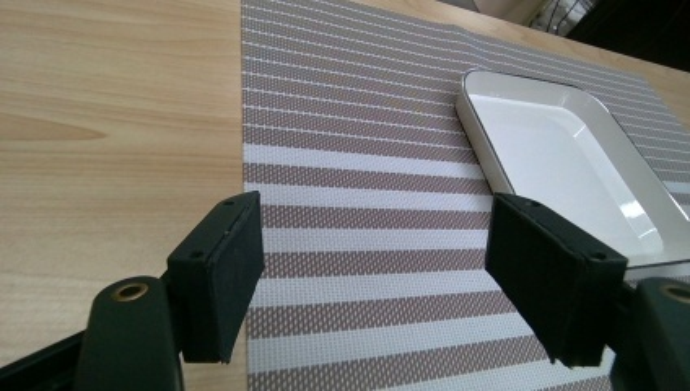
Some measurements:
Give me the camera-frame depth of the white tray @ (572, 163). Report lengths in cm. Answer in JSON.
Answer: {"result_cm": 26.2}
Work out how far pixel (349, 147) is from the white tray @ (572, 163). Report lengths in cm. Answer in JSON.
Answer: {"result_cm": 18.0}
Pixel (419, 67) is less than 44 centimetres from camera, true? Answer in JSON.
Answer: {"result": true}
